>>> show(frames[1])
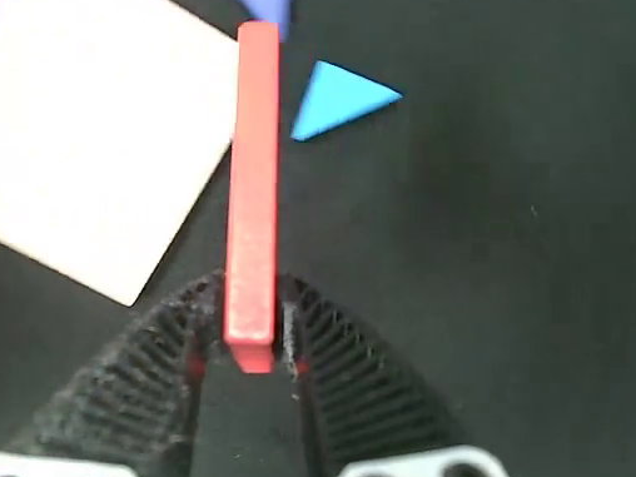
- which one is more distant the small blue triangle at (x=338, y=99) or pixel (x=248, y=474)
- pixel (x=248, y=474)
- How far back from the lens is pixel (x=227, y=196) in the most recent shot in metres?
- 0.252 meters
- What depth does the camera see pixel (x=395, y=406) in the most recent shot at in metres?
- 0.093 meters
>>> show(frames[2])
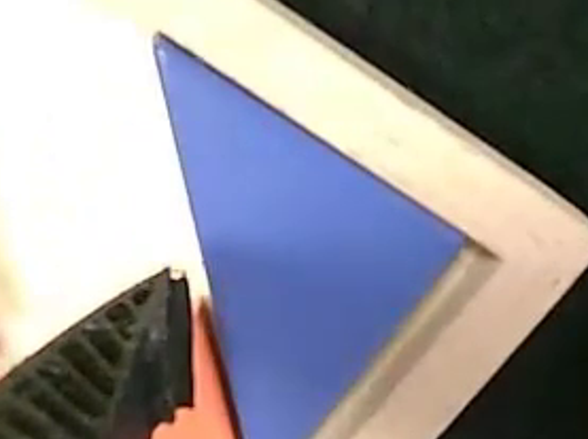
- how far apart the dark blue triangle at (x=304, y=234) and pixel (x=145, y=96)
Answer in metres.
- 0.029 meters
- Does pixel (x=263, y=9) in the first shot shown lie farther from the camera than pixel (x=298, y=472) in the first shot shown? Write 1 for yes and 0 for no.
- 0
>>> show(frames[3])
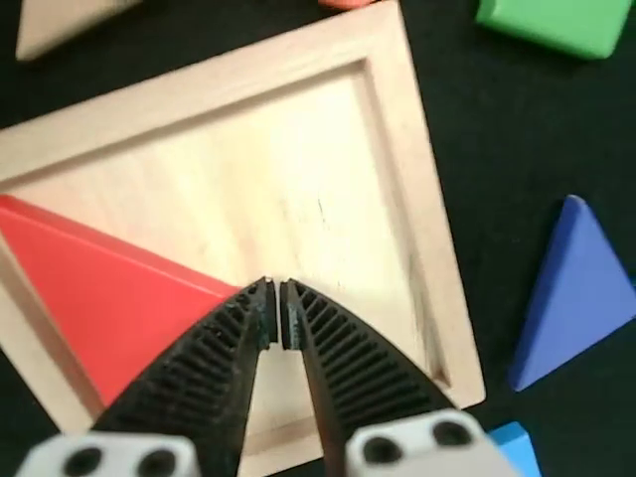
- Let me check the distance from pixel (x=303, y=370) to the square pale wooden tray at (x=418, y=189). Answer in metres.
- 0.068 meters
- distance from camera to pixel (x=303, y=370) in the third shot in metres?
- 0.145 meters
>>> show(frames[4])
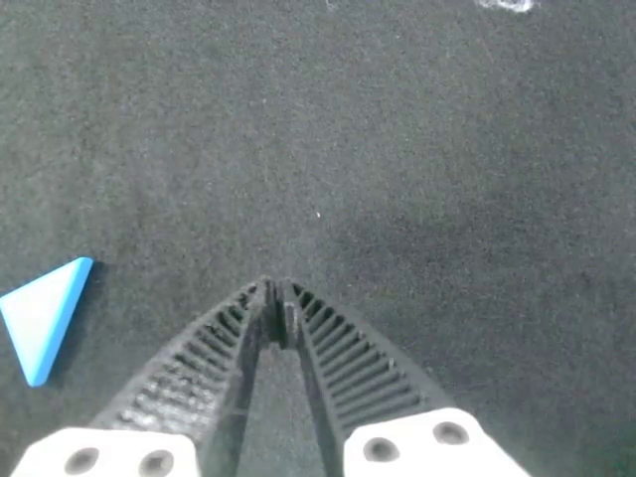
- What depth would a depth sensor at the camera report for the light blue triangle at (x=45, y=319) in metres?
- 0.159 meters
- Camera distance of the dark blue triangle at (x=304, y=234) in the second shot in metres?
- 0.135 meters
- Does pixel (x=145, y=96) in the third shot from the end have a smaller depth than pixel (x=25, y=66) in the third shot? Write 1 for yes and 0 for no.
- 0
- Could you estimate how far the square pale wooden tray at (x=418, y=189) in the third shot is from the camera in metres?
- 0.123 meters
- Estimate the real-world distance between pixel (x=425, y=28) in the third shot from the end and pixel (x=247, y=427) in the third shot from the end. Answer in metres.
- 0.064 meters
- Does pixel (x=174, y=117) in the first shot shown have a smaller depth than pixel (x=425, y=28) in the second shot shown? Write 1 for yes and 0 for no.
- 0
